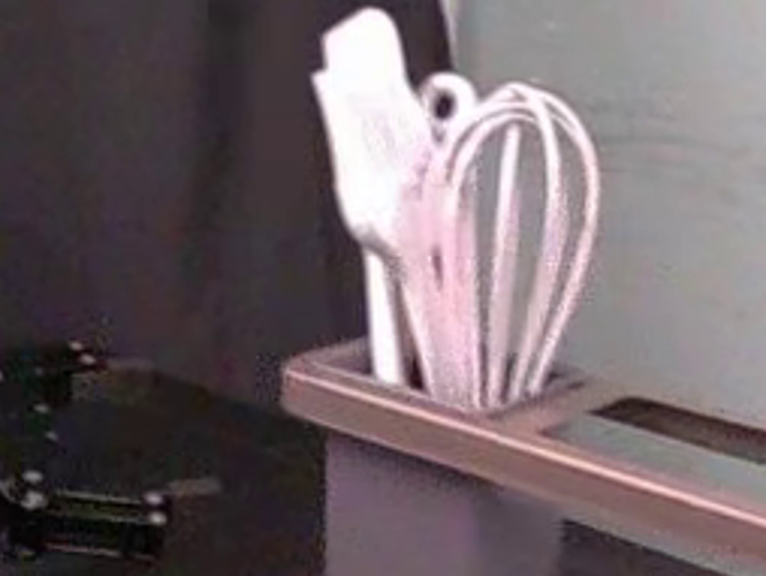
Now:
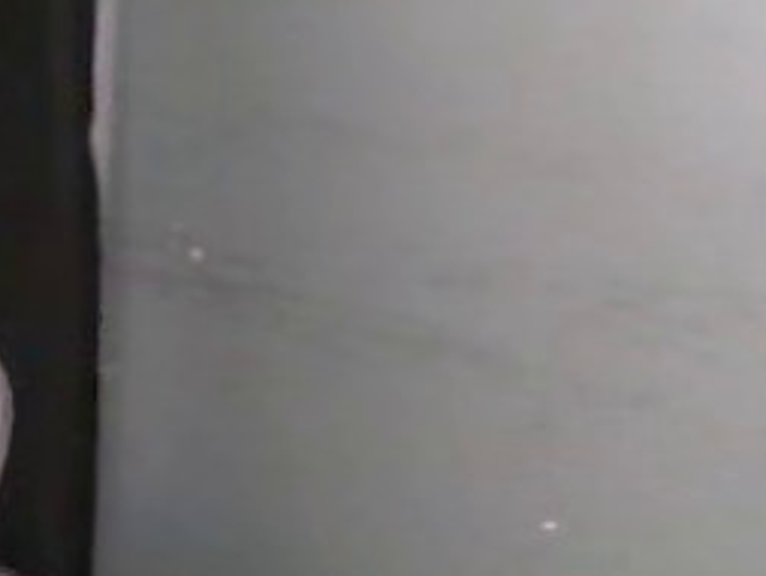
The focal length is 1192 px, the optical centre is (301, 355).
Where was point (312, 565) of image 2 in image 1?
hidden
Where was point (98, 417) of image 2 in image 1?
hidden
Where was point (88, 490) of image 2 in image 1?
hidden
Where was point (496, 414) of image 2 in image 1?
out of view
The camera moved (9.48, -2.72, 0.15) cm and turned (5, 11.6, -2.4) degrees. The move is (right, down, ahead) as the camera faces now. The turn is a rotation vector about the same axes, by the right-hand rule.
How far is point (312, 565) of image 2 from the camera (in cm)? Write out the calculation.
Match in image 1: hidden, so can't triangulate
Estimated depth ≈ 91.4 cm
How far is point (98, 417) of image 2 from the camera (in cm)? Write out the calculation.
Match in image 1: hidden, so can't triangulate
Estimated depth ≈ 99.6 cm
